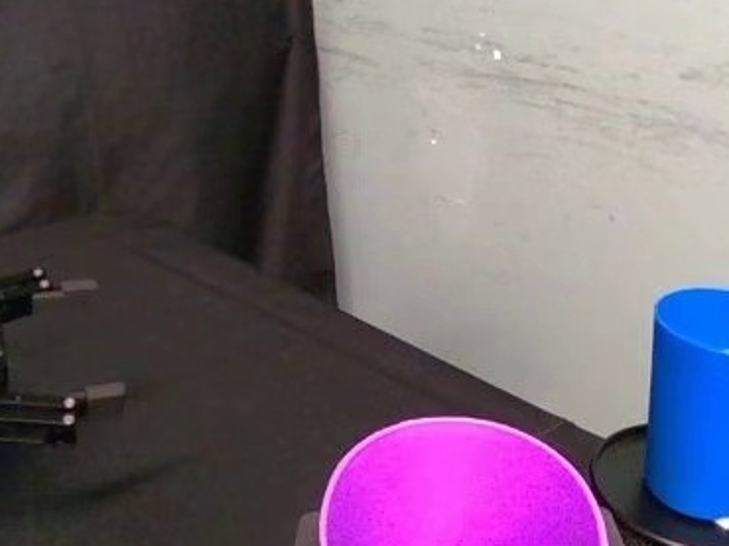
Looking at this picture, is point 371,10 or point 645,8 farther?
point 371,10

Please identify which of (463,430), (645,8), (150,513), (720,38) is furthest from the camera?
(645,8)

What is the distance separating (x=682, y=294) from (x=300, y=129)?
2.483 feet

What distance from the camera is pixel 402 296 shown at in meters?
1.051

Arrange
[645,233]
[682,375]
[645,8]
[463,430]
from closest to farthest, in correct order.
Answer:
[463,430]
[682,375]
[645,8]
[645,233]

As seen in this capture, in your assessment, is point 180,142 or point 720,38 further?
point 180,142

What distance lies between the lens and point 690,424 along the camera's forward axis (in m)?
0.294

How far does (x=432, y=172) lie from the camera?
0.943 m

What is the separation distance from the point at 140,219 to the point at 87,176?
0.238ft

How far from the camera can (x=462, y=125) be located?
0.887 metres

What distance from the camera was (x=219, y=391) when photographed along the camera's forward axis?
1.857ft

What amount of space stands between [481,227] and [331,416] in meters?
0.430

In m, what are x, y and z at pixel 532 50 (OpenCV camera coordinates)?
(0.173, -0.227, 0.788)

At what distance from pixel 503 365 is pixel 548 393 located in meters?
0.069

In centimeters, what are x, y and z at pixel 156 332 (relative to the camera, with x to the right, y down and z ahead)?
(-17.0, 4.9, 64.4)

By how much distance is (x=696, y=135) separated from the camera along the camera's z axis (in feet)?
2.244

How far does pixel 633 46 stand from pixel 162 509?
22.12 inches

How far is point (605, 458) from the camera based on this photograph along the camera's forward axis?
347 millimetres

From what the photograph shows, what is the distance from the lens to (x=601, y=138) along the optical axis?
29.75 inches

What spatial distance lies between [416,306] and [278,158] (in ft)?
0.872

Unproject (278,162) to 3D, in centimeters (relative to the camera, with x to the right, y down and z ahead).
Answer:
(-11.1, -14.4, 102.5)

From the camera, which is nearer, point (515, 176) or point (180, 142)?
point (515, 176)

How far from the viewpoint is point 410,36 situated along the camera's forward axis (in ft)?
2.974
